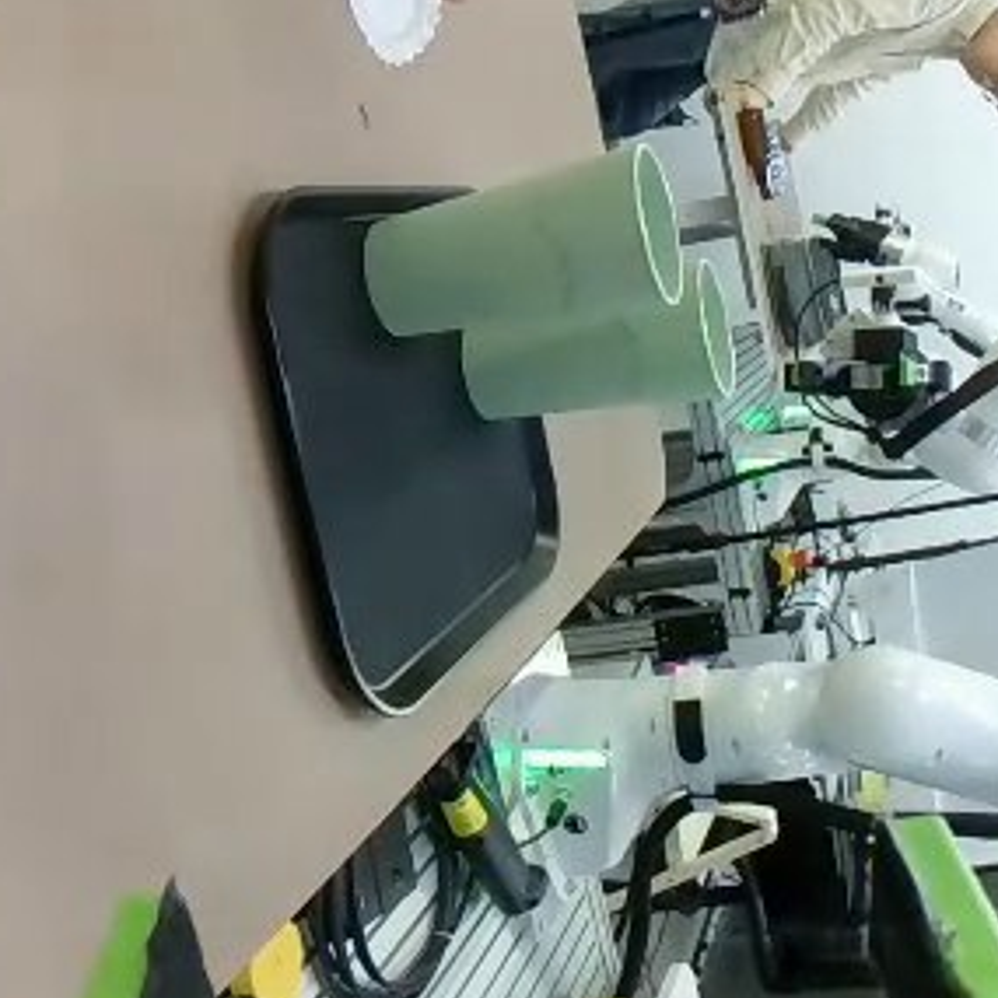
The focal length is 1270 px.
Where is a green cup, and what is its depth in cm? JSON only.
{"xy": [579, 239], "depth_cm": 62.3}
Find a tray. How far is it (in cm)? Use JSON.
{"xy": [421, 502], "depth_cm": 70.0}
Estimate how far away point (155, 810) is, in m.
0.430
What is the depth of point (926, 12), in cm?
260.8
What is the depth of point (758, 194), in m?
2.508
